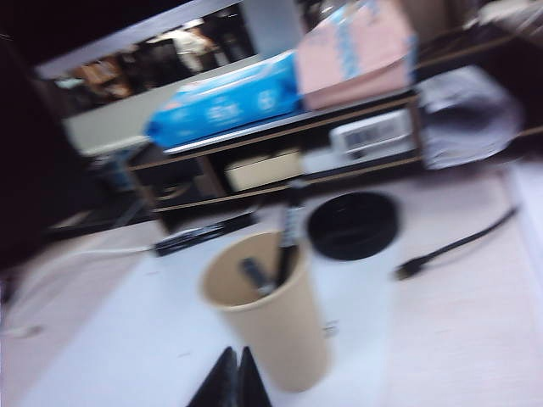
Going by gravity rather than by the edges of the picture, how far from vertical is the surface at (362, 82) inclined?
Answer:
About 9 degrees
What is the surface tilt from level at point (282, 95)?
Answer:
About 79 degrees
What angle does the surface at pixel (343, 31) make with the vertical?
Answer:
About 67 degrees
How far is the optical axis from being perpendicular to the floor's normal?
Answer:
About 26 degrees
